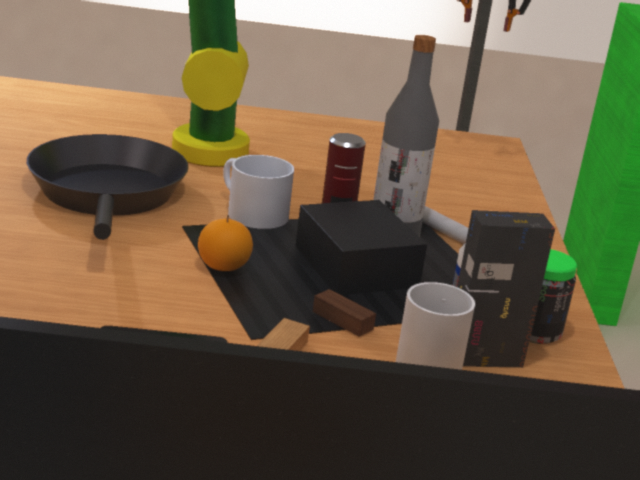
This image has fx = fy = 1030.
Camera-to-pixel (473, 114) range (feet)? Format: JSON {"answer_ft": 15.6}
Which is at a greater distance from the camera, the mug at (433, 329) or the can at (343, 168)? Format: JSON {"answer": "can"}
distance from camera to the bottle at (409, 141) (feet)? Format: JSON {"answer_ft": 4.7}
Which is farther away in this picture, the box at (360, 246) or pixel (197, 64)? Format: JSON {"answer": "pixel (197, 64)"}
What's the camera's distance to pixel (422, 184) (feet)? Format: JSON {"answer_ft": 4.8}
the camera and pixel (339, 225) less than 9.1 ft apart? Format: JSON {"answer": true}
